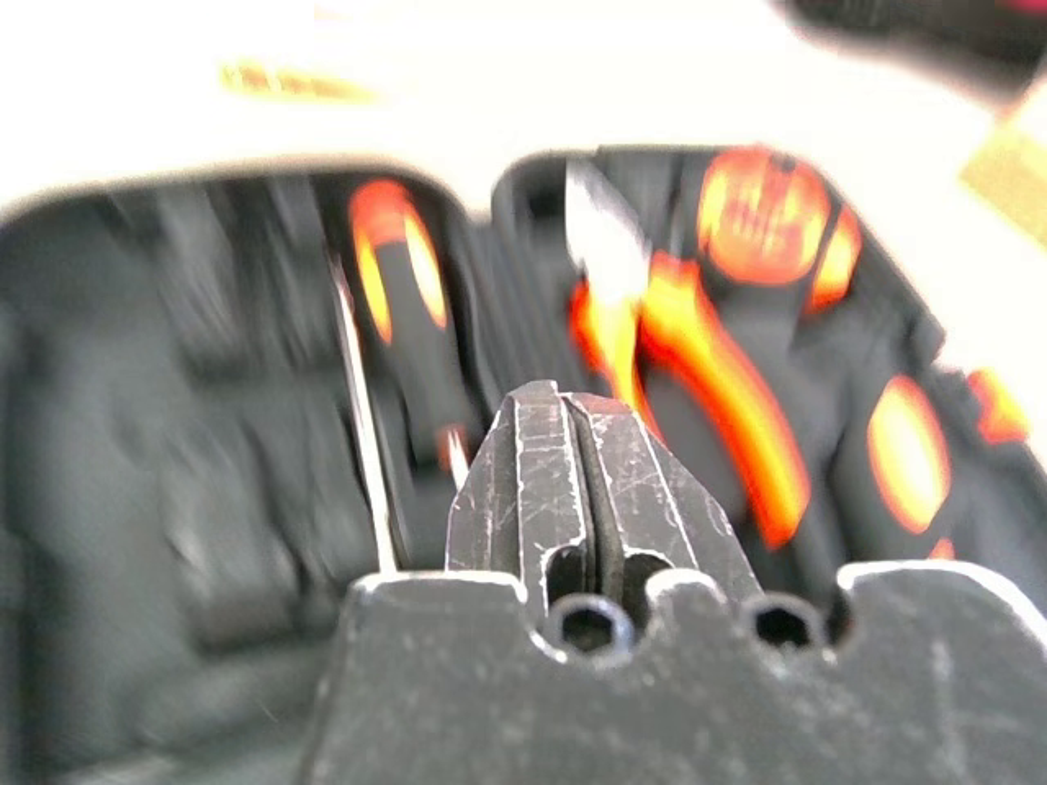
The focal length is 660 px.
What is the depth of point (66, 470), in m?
0.17
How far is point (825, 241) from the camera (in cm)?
23.6
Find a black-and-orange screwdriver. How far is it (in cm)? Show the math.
Pixel: (398, 265)
Endpoints: (380, 343), (451, 324)
Apparent span = √((451 − 380)² + (343 − 324)²) = 73 px
Real span ≈ 2.2 cm
Depth = focal length × real span / apparent span = 660 × 2.2 / 73 = 19.9 cm
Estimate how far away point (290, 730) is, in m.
0.14
